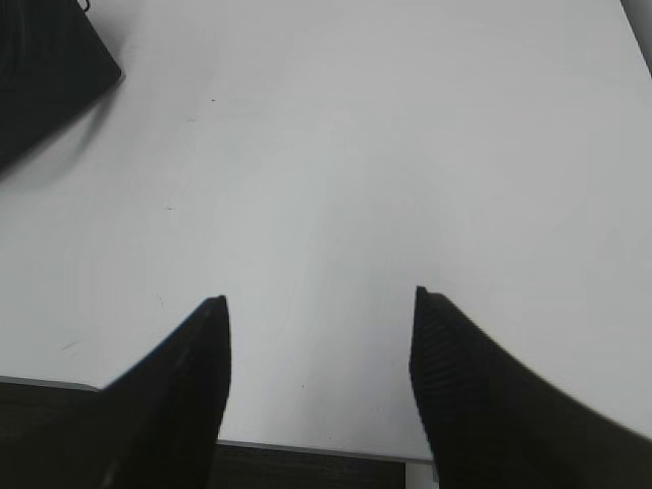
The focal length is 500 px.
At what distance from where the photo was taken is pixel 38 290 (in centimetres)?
35.6

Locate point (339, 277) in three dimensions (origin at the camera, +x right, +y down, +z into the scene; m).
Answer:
(0.008, 0.038, 0.363)

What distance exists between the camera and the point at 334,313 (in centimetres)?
34.7

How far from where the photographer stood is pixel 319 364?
1.074ft

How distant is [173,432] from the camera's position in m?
0.08

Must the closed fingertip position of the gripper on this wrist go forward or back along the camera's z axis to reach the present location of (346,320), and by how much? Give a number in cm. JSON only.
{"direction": "forward", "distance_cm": 22.3}

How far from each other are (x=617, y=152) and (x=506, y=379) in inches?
16.27

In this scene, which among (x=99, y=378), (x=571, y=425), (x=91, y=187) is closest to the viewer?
(x=571, y=425)

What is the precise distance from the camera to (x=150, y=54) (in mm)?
502

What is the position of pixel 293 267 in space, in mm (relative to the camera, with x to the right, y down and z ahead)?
(-25, 31, 368)

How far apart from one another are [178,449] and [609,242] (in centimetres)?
37.7

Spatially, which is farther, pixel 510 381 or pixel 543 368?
pixel 543 368

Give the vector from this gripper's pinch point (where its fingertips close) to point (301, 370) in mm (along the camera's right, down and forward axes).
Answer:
(-16, 69, 204)

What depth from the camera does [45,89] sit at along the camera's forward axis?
1.328ft

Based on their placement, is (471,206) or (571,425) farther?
(471,206)

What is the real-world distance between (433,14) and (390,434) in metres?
0.43

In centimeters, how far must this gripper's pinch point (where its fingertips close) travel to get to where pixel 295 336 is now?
22.3

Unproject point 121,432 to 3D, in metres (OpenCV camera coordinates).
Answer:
(-0.028, 0.028, 0.067)

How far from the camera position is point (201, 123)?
45.1 cm

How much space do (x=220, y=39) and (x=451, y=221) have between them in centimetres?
30.8

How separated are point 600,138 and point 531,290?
171 mm

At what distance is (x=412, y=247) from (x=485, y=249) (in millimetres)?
54

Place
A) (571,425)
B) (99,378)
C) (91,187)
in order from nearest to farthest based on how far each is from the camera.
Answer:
(571,425) < (99,378) < (91,187)

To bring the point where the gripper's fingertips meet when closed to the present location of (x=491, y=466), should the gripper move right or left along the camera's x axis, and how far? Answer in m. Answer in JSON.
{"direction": "right", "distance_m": 0.025}

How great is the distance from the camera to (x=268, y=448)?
30.5cm

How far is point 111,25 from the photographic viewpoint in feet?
1.73
